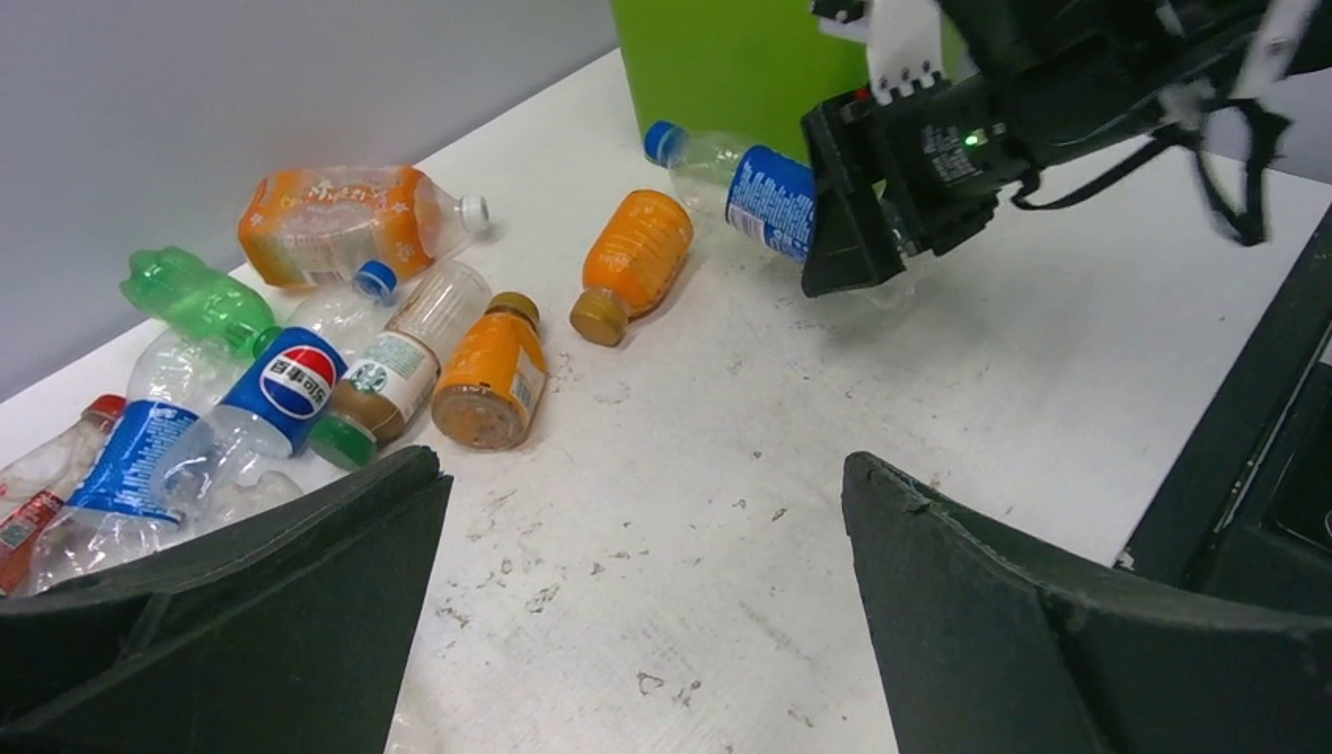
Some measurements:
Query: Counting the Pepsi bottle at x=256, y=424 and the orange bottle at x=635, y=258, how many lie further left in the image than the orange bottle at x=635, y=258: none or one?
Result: One.
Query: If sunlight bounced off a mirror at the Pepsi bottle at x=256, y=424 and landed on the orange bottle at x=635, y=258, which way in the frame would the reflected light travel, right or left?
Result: Right.
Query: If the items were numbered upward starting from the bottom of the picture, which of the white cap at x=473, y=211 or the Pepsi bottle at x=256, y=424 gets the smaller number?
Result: The Pepsi bottle.
